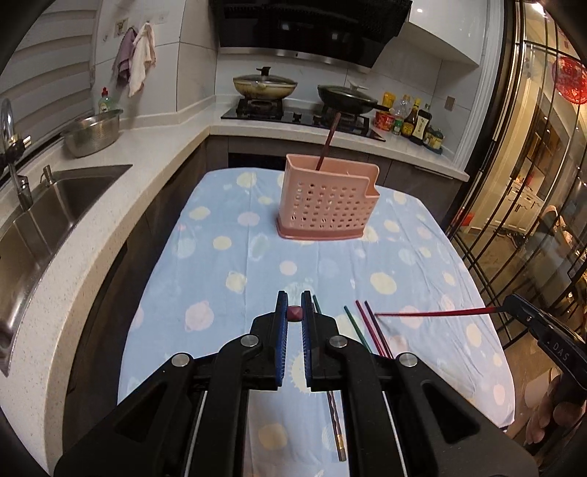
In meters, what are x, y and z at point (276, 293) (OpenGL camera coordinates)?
(-0.027, -0.083, -0.334)

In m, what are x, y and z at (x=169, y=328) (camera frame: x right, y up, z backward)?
(-0.170, -0.123, -0.258)

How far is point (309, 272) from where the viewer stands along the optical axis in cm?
37.6

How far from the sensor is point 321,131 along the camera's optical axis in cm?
85.1

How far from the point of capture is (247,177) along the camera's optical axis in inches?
21.93

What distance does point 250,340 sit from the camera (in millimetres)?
74

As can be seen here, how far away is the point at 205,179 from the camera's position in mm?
545

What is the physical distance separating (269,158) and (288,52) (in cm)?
71.8

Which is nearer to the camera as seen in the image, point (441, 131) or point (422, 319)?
point (422, 319)

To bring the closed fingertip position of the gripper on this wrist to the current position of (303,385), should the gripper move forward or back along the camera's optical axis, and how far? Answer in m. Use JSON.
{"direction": "forward", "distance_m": 0.107}

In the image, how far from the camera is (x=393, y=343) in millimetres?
296

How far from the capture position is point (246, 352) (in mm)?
68

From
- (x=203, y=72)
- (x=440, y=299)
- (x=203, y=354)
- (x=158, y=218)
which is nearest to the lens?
(x=203, y=354)

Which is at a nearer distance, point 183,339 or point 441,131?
point 183,339

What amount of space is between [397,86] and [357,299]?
1463 mm

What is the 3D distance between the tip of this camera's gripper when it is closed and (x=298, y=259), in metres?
0.263

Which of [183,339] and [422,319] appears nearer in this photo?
[183,339]

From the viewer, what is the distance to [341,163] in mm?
402

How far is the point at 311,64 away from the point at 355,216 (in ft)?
3.831

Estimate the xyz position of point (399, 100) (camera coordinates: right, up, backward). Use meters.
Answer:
(0.706, 0.920, -1.187)

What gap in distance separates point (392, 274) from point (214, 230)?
35.2cm

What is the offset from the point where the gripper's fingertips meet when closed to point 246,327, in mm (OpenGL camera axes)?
(-64, -86, -155)

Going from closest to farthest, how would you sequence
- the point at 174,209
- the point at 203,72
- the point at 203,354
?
the point at 203,354 → the point at 174,209 → the point at 203,72

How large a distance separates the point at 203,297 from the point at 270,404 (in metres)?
0.177

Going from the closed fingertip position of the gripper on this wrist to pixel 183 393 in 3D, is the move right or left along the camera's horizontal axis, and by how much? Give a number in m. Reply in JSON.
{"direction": "left", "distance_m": 0.031}

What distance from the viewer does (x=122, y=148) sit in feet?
1.764

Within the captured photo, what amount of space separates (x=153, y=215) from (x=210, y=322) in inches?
13.11
